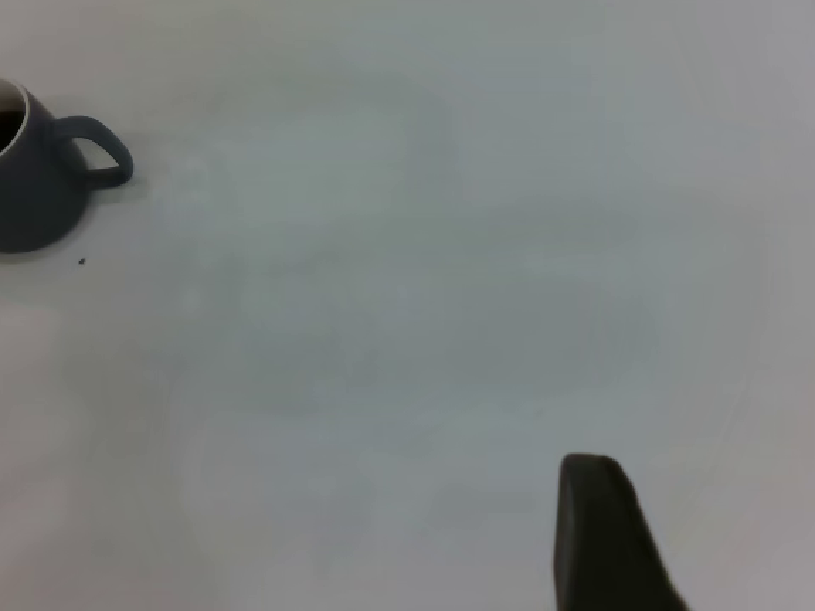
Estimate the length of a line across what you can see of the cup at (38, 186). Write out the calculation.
Real size ≈ 9.6 cm
Opposite edges: (38, 101), (38, 248)
Apparent size = 248 − 101 = 147 px
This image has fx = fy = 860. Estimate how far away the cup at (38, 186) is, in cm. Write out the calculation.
Distance from the camera = focal length × real size / apparent size = 860 × 9.6 / 147 = 56.2 cm
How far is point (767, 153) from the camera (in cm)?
56.1
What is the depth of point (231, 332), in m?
0.52
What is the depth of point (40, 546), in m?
0.47
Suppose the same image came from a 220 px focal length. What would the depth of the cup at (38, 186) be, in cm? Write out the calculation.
Distance from the camera = focal length × real size / apparent size = 220 × 9.6 / 147 = 14.4 cm
